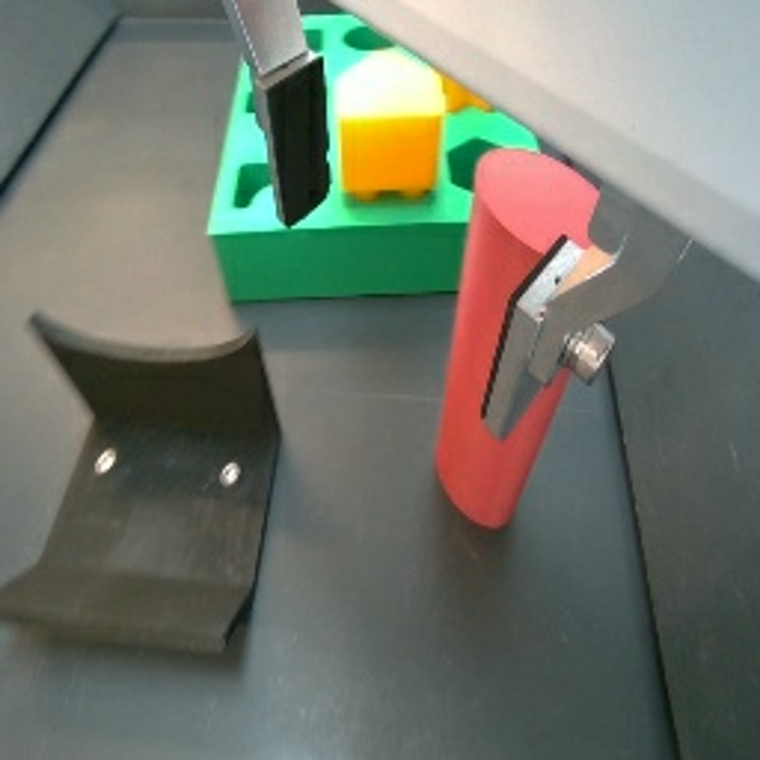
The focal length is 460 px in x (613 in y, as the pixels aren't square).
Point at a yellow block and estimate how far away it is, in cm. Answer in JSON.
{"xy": [390, 108], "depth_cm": 26.8}
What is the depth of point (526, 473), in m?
0.229
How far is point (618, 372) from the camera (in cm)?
29.2
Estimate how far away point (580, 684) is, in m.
0.224
